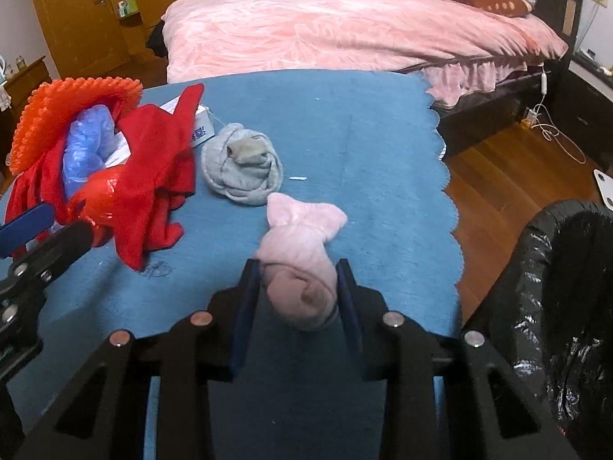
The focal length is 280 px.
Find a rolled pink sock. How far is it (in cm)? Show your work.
Pixel: (303, 261)
Opposite edges: (255, 257), (335, 266)
Apparent size = sqrt((335 - 255)^2 + (266 - 257)^2) = 81 px
True size ≈ 3.4 cm
Distance = focal length * true size / apparent size = 280 * 3.4 / 81 = 11.8 cm
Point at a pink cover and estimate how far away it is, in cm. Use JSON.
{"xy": [340, 13], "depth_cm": 52.7}
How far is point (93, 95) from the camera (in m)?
0.176
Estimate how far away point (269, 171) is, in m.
0.169
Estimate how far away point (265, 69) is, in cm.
45.5
